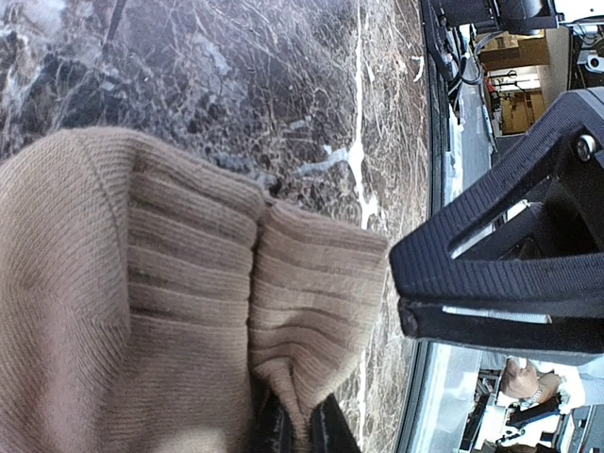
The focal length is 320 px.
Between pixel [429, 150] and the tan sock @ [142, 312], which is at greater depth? pixel [429, 150]
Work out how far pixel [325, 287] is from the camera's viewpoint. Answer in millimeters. 83 mm
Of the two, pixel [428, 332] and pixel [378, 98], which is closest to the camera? pixel [428, 332]
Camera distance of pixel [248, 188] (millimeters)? 79 mm
